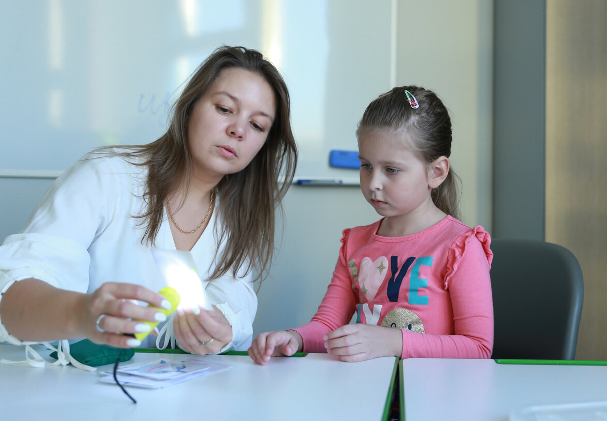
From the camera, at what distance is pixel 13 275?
73cm

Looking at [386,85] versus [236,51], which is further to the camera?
[386,85]

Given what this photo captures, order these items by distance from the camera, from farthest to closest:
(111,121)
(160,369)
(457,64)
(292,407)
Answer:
(457,64), (111,121), (160,369), (292,407)

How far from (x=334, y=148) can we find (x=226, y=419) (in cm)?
147

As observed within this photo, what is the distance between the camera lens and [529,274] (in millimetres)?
1158

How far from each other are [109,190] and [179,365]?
1.51 ft

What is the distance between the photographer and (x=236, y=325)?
1.03 meters

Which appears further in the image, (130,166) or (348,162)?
(348,162)

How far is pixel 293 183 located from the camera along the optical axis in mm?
1896

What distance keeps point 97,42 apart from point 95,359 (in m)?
1.31

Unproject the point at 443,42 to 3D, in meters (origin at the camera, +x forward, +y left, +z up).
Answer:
(2.06, -0.57, 0.68)

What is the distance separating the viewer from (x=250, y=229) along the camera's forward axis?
4.20 ft

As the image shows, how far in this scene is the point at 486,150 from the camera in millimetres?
2081

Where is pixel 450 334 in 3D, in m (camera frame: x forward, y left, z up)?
(1.05, -0.30, -0.25)

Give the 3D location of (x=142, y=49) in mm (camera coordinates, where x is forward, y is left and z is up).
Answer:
(1764, 554, 555)

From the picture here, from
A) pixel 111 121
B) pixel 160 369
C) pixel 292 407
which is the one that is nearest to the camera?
pixel 292 407

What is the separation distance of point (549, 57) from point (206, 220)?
1.31 m

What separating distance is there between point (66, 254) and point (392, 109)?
71 cm

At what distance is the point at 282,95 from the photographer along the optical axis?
4.08ft

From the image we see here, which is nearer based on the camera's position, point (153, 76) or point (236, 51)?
point (236, 51)

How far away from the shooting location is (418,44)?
2.06m

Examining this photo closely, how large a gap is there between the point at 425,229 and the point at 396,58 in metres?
1.11

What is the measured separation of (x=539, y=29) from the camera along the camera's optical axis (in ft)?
5.84
